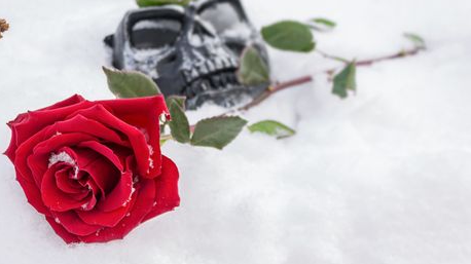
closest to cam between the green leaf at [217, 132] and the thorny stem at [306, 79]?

The green leaf

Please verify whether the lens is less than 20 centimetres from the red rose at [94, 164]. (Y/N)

N

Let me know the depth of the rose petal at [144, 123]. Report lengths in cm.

44.0 centimetres

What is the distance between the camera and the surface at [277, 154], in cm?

54.4 centimetres

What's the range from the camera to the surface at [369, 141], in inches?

22.1 inches

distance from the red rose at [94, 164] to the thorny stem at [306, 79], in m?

0.269 metres

